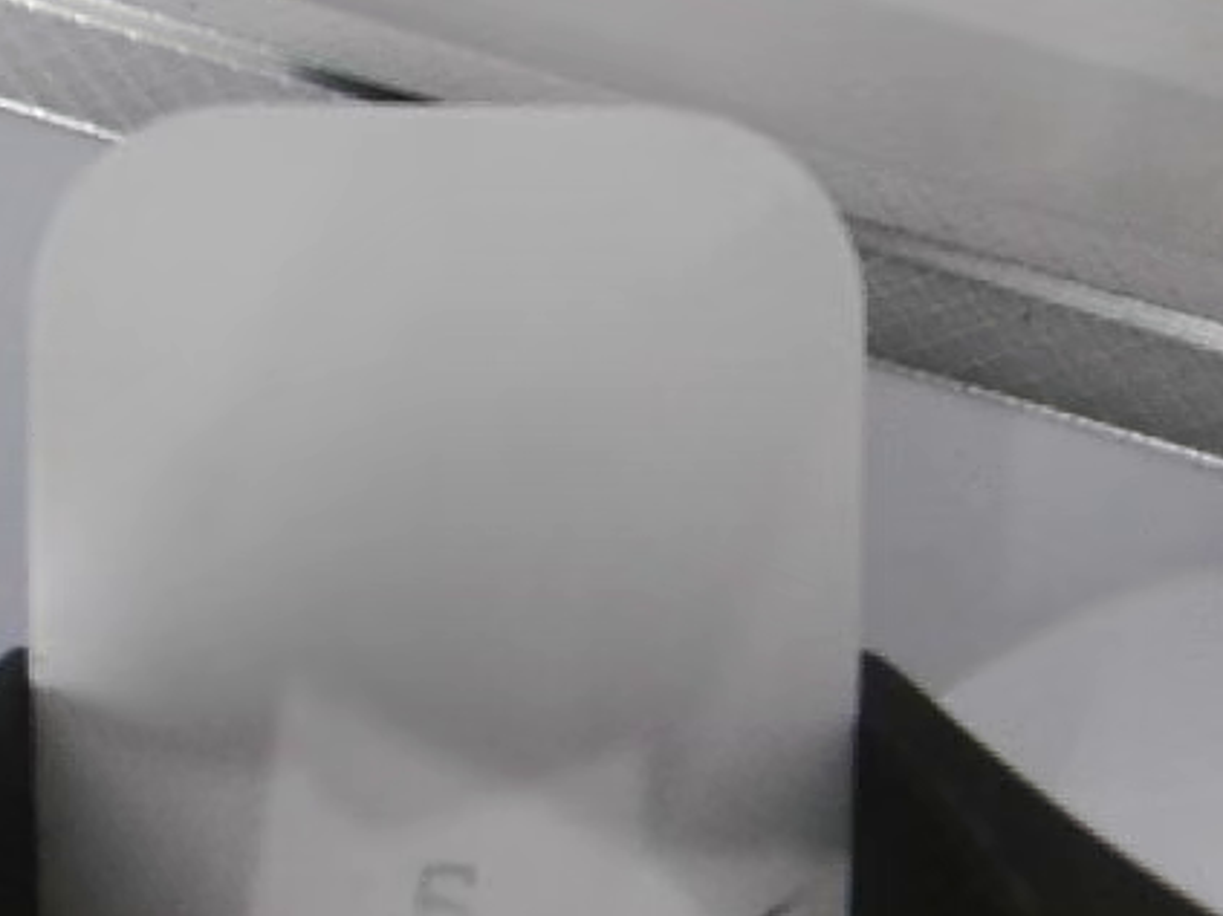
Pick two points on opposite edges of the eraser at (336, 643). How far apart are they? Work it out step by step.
Real span ≈ 6.0 cm
Endpoints: (31, 641), (858, 648)
Span in the image = √((858 − 31)² + (648 − 641)²) = 827 px
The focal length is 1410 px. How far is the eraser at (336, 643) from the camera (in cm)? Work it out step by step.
Distance = focal length × real span / span in the image = 1410 × 6.0 / 827 = 10.2 cm
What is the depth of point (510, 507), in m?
0.10
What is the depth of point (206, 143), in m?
0.10
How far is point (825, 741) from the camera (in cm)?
10.4
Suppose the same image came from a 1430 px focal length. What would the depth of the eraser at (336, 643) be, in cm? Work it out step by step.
Distance = focal length × real span / span in the image = 1430 × 6.0 / 827 = 10.4 cm
